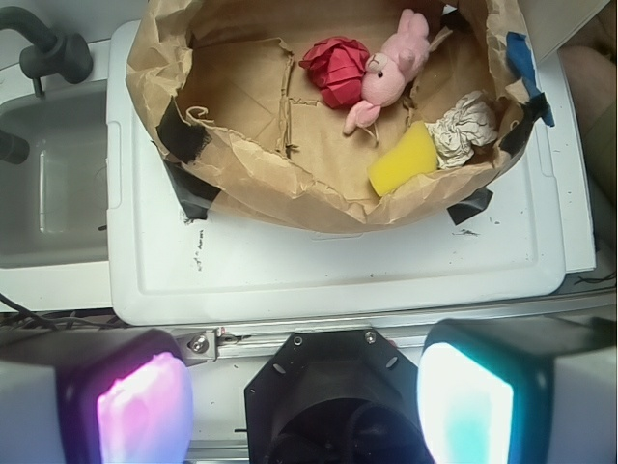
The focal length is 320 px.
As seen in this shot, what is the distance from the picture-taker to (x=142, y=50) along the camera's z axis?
19.2 centimetres

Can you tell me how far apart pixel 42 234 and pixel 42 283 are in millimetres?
54

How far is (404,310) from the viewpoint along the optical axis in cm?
27.6

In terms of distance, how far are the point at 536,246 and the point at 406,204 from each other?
0.192m

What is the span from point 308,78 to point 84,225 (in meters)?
0.261

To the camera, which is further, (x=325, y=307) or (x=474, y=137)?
(x=325, y=307)

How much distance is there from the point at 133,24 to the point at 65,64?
3.08 inches

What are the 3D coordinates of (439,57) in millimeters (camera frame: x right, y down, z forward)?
(133, -162, 277)

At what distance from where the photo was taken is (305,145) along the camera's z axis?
280 millimetres

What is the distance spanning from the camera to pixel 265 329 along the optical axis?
27.7 centimetres

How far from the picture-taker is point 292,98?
0.283 metres

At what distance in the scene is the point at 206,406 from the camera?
0.906 ft

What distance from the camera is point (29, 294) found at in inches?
11.57

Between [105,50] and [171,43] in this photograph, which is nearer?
[171,43]

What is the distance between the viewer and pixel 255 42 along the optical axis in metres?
0.288

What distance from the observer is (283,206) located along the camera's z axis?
0.173m

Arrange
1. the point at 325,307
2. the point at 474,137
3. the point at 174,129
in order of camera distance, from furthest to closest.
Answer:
the point at 325,307 > the point at 474,137 > the point at 174,129

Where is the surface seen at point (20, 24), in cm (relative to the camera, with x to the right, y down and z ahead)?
(-24.1, -18.7, 24.3)

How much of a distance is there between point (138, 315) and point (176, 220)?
0.092 meters

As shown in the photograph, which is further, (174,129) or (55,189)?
(55,189)

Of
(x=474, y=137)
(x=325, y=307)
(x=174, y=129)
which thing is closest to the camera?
(x=174, y=129)

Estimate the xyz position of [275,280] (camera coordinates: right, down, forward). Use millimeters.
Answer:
(-16, 39, 280)

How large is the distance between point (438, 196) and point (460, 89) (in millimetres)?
174
